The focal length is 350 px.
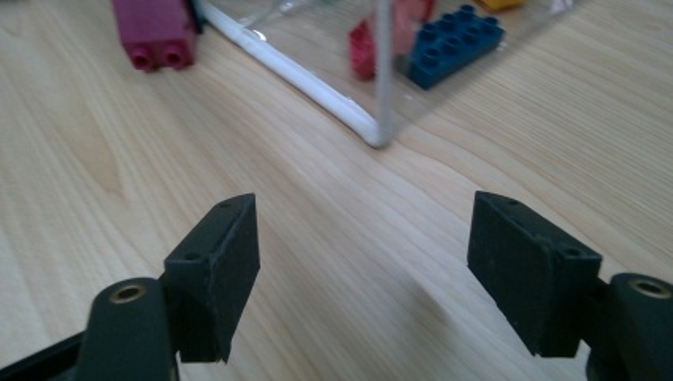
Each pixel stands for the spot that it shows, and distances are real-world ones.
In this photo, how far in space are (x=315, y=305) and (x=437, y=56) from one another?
135 millimetres

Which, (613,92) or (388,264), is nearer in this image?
(388,264)

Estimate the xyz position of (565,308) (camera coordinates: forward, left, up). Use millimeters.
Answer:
(67, -45, -23)

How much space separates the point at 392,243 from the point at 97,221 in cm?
11.4

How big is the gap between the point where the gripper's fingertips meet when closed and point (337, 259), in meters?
0.025

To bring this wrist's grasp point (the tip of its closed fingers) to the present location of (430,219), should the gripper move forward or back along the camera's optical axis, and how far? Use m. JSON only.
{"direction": "forward", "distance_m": 0.024}

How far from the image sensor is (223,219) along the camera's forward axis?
7.9cm

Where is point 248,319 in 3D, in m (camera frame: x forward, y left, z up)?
(0.114, 0.029, -0.043)

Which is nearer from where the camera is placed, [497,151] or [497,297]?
[497,297]

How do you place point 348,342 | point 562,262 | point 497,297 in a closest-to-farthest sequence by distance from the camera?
1. point 562,262
2. point 497,297
3. point 348,342

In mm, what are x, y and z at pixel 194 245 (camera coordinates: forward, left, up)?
(68, 28, -11)

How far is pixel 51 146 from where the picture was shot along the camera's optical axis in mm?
152

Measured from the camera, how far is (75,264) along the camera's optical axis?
12.3cm

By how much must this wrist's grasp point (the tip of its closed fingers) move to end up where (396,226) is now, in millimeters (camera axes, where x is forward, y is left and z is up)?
(22, -15, -7)

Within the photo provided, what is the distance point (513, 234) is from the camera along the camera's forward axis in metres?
0.077

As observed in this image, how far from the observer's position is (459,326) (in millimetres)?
114

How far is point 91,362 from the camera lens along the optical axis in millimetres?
47

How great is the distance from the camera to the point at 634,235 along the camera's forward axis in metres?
0.134

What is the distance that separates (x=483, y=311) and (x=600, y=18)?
0.716 feet

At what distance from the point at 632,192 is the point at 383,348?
4.94 inches

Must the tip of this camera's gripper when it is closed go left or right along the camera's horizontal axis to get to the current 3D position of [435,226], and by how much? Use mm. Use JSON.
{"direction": "right", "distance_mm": 30}

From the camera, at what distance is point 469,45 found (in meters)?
0.184

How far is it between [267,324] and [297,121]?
0.092 metres

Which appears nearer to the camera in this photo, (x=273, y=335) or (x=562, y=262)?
(x=562, y=262)

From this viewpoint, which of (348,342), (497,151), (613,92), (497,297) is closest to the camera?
(497,297)

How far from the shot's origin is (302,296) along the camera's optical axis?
0.390ft
